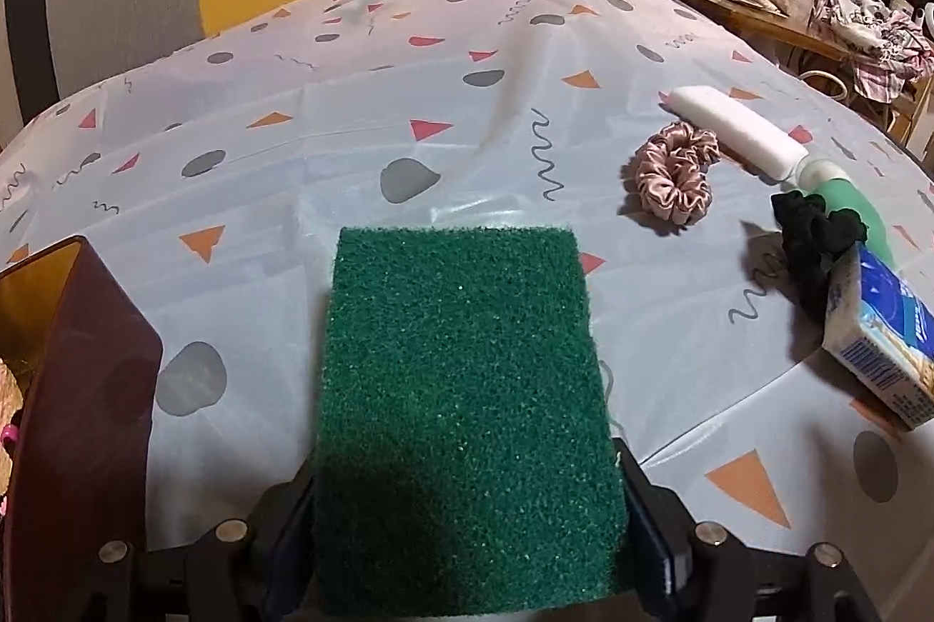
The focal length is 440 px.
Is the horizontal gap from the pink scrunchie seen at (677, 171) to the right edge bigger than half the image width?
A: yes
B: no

B

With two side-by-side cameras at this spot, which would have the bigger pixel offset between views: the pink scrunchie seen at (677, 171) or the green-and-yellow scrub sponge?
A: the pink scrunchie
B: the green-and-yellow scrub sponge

B

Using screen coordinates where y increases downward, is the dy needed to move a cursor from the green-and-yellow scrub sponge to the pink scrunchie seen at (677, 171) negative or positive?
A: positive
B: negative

B

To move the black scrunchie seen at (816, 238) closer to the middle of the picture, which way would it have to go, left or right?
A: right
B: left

B

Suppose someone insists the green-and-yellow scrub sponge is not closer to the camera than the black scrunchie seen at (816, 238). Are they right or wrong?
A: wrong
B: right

A

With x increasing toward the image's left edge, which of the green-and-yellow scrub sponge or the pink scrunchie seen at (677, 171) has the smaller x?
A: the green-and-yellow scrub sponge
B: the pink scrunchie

B

